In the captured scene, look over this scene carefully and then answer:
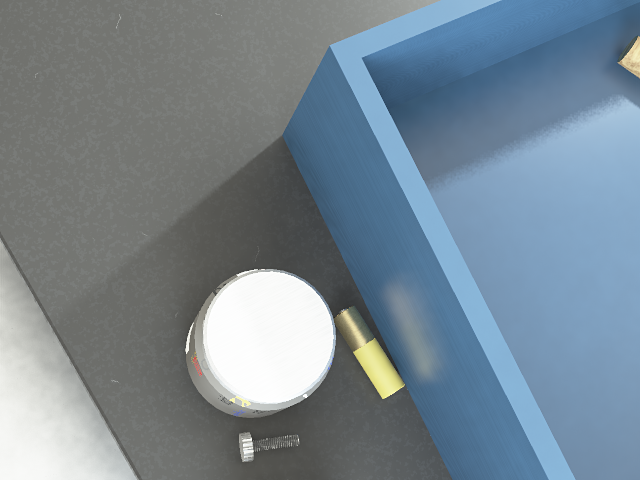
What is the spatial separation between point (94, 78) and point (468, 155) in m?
0.28

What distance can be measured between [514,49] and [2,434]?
1062 millimetres

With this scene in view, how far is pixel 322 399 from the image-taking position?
2.566ft

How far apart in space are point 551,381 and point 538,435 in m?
0.19

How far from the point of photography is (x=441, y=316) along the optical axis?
672mm

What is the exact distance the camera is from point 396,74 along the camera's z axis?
739 mm

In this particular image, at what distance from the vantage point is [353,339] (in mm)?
779

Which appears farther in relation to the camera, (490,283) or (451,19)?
(490,283)

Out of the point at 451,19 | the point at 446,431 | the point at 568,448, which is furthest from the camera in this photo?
the point at 568,448

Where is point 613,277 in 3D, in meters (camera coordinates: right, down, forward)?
(0.216, 0.028, 0.840)

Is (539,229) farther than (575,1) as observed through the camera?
Yes

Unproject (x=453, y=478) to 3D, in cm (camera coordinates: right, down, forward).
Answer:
(9.2, 16.4, 78.4)

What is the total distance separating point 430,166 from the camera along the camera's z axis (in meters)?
0.83

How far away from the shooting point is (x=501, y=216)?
83.4 cm

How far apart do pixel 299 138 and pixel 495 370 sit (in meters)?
0.23

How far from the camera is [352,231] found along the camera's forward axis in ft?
2.50

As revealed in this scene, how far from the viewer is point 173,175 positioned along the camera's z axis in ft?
2.61
